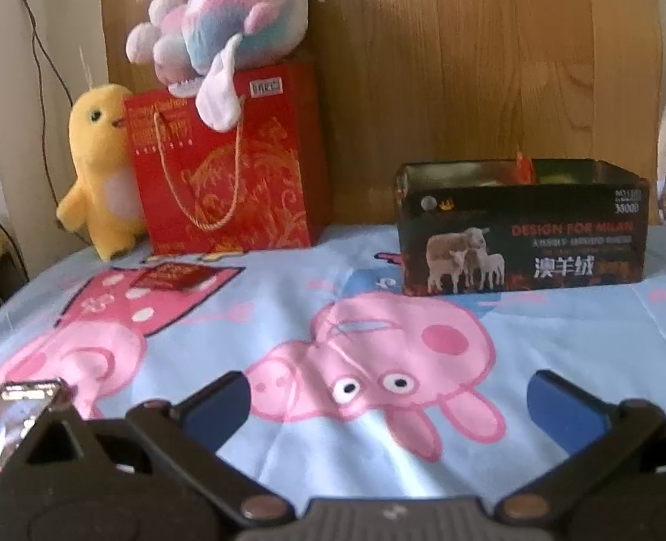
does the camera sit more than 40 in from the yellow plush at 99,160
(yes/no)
no

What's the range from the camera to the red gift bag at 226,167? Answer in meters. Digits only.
0.45

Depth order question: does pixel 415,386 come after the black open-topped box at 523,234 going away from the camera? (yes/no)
no

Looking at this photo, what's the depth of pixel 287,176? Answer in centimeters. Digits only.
44

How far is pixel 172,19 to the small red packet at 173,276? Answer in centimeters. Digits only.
29

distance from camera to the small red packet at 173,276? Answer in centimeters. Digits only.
43

